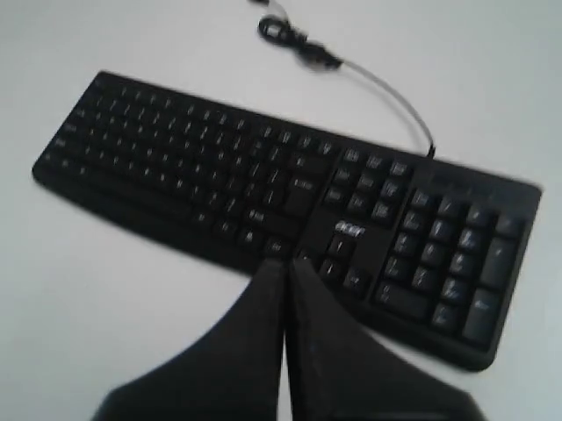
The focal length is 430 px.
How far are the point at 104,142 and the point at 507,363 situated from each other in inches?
15.31

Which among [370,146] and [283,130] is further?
[283,130]

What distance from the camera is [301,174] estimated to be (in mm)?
358

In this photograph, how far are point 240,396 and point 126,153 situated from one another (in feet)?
1.301

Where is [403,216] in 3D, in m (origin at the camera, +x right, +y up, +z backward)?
(0.091, -0.017, -0.322)

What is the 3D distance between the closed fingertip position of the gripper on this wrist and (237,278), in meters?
0.241

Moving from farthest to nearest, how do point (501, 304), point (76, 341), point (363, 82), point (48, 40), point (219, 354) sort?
point (48, 40), point (363, 82), point (76, 341), point (501, 304), point (219, 354)

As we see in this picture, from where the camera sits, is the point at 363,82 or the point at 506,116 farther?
the point at 363,82

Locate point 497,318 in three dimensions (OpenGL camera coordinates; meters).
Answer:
(0.137, -0.080, -0.276)

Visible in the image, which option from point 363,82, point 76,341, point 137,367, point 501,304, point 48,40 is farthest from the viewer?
point 48,40

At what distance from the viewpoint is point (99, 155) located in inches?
16.80

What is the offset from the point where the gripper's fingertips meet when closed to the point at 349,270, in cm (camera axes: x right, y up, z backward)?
(4.8, -2.2, -19.3)

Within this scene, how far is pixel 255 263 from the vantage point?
13.28 inches

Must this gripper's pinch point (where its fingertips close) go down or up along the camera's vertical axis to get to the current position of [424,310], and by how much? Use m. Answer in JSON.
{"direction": "down", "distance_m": 0.044}

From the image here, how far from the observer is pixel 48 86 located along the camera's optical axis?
518mm

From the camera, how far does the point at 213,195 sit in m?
0.372

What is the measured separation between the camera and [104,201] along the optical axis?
1.339 feet

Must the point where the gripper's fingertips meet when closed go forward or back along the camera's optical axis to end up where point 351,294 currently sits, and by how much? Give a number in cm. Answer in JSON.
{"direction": "forward", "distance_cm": 18.7}

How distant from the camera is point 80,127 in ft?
1.477

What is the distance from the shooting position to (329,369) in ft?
0.210

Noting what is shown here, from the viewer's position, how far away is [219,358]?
6.8cm

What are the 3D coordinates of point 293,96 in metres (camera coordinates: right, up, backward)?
(0.013, 0.095, -0.429)

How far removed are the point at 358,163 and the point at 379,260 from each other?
82 millimetres

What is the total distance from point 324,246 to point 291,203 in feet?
0.153

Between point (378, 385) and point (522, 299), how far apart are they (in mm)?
288

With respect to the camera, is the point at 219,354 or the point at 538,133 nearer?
the point at 219,354

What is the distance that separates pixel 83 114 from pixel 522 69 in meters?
0.426
